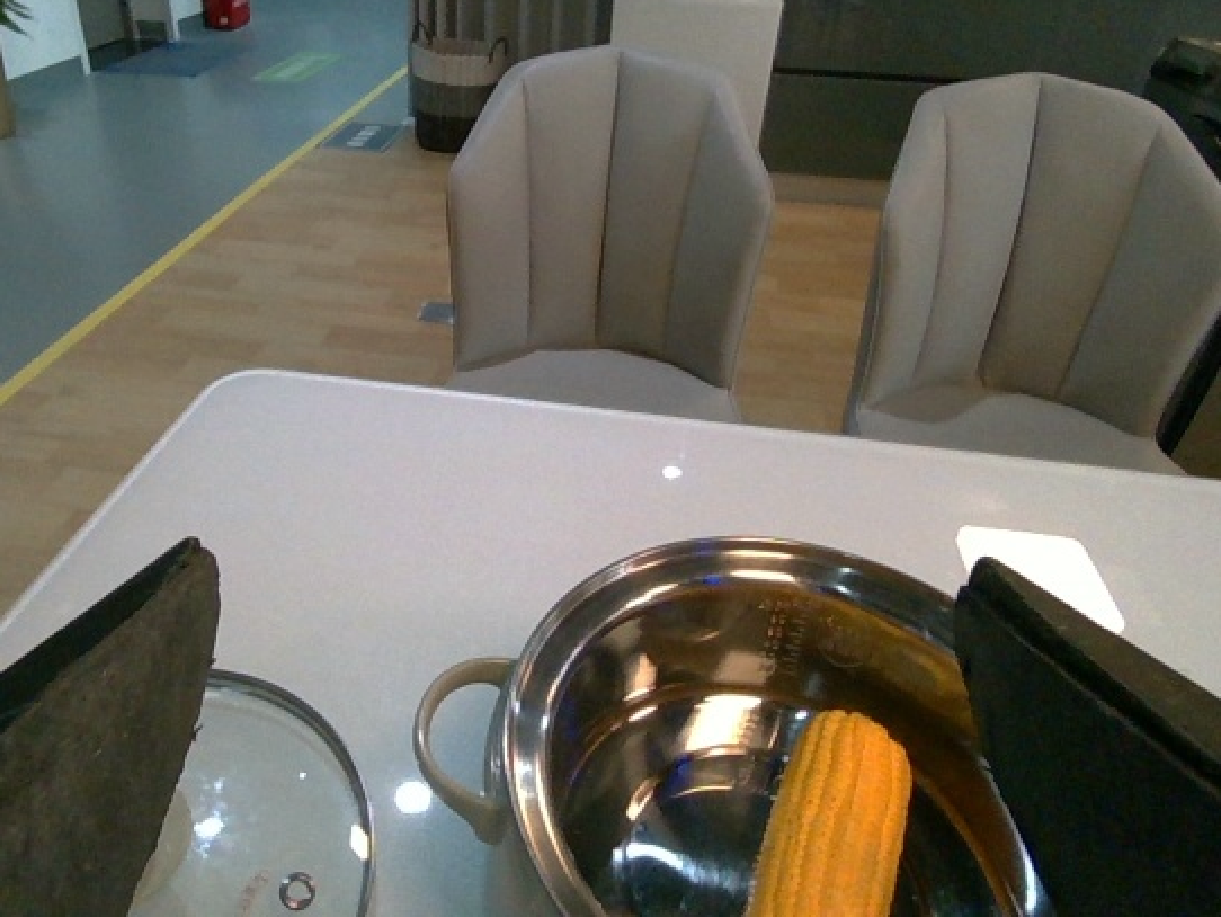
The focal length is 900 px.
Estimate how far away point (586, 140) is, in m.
1.354
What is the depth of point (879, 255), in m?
1.300
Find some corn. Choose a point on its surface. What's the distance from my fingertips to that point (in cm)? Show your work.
Where the fingertips would meet: pixel (578, 580), depth: about 10.2 cm
Corn: pixel (830, 855), depth: about 29.0 cm
Ahead = object depth - fingertip depth = 29.0 - 10.2 = 18.8 cm
Right of the fingertips: about 9.8 cm
Down from the fingertips: about 13.0 cm
Straight-line distance = sqrt(ahead^2 + right^2 + down^2) = sqrt(18.8^2 + 9.8^2 + 13.0^2) = 24.9 cm
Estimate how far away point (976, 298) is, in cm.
134.7
